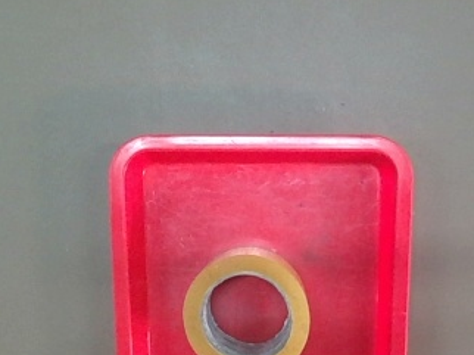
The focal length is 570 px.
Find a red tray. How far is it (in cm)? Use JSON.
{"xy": [318, 206], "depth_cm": 52.5}
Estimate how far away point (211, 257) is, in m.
0.534
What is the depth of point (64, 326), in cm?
54.7
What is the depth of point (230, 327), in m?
0.545
